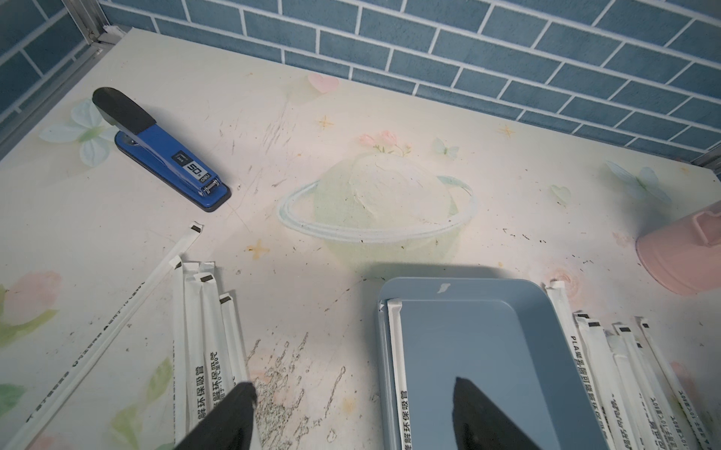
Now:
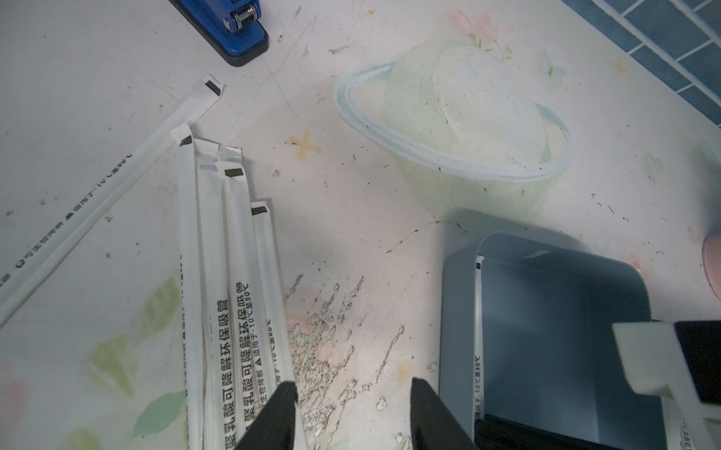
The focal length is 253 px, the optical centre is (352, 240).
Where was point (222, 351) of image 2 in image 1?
[198, 404]
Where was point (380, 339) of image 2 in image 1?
[325, 381]
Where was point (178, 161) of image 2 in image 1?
[173, 279]
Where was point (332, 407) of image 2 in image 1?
[289, 443]
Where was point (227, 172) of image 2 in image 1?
[201, 279]
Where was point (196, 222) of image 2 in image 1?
[184, 316]
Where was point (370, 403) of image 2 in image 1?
[322, 436]
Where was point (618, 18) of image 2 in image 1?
[496, 101]
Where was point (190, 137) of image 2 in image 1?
[181, 262]
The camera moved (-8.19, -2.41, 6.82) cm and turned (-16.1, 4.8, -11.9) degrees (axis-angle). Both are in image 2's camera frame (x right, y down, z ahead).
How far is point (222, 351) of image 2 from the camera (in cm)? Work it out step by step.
Same point in image 1: (198, 404)
Lens distortion: small, but non-square pixels can throw off triangulation
Estimated depth: about 14.9 cm
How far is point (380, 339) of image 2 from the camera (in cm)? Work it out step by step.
Same point in image 1: (325, 381)
Lens distortion: small, but non-square pixels can throw off triangulation
Estimated depth: about 18.2 cm
